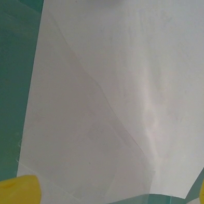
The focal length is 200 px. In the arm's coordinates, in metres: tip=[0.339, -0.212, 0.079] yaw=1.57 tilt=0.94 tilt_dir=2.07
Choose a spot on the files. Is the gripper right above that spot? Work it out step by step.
Files: at (124, 104)
Where the gripper would land: (46, 159)
Error right in the picture ≈ 0.081 m
Error up in the picture ≈ 0.037 m
Picture right, in the arm's axes = (cos(yaw), sin(yaw)) = (cos(1.57), sin(1.57)) = (0.001, 1.000)
Picture up, in the arm's axes = (-sin(yaw), cos(yaw)) = (-1.000, 0.001)
Move = error right × picture right + error up × picture up = 0.081 × (0.001, 1.000) + 0.037 × (-1.000, 0.001) = (-0.037, 0.081) m
New position = tip + move = (0.339, -0.212) + (-0.037, 0.081) = (0.302, -0.131) m
Distance to move = √((-0.037)² + 0.081²) = 0.089 m
Lined up (within 0.02 m)? 0.089 ≥ 0.02, so no
